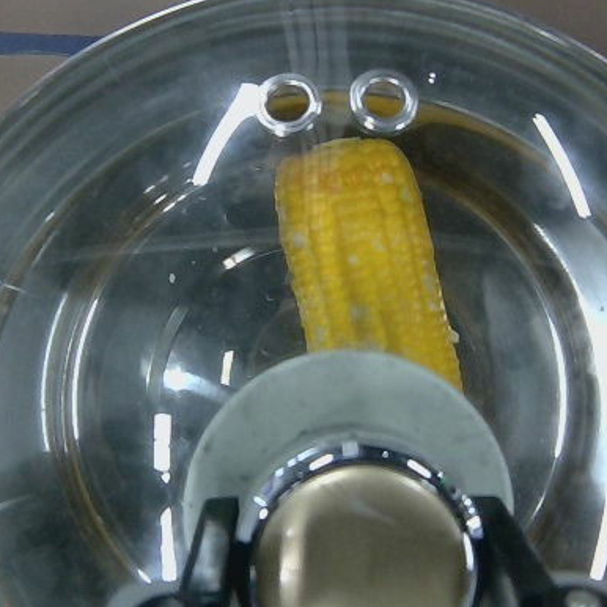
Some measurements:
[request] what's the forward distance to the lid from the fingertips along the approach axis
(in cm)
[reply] 8.1 cm.
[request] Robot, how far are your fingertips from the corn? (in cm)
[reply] 9.7 cm.
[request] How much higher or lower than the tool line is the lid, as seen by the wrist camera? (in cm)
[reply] Up 4.4 cm.
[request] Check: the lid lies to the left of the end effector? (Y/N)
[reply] Y.
